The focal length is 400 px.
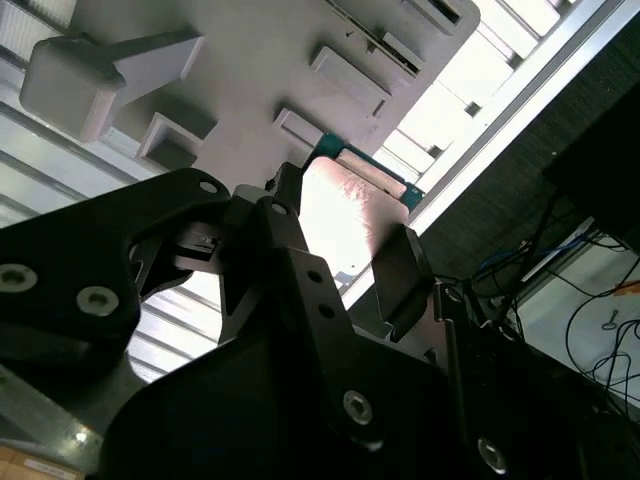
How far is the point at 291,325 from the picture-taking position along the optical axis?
79 mm

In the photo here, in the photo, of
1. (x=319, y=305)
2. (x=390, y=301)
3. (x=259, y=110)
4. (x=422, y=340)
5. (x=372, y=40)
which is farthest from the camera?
(x=259, y=110)

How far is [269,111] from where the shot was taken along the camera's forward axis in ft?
0.924

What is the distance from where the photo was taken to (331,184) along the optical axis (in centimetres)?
14.5

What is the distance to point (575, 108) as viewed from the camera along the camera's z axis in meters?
1.063

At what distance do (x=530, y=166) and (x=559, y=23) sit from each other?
1.011 metres

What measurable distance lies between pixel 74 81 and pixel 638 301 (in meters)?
1.588

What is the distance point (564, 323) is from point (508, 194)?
488 mm

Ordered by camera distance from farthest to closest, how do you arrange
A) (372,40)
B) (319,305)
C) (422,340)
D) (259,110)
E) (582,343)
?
(582,343)
(259,110)
(372,40)
(422,340)
(319,305)

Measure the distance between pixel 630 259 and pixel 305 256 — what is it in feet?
4.636

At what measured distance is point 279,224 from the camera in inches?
4.13

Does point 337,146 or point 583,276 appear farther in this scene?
point 583,276

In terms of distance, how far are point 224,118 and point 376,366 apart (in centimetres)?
24.5

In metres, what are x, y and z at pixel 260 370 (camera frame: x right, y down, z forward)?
(-0.011, 0.024, 0.072)

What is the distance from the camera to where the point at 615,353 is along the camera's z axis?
4.474ft

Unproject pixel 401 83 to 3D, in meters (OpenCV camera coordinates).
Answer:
(0.056, -0.104, 0.268)

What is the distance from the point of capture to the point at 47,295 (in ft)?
0.202

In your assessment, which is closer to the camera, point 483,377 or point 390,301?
point 483,377

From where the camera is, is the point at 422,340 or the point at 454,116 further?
the point at 454,116

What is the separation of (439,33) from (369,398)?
253mm

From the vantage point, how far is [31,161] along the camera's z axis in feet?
1.022

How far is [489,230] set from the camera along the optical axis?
4.151 feet

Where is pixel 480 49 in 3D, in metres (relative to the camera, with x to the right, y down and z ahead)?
(0.108, -0.126, 0.263)
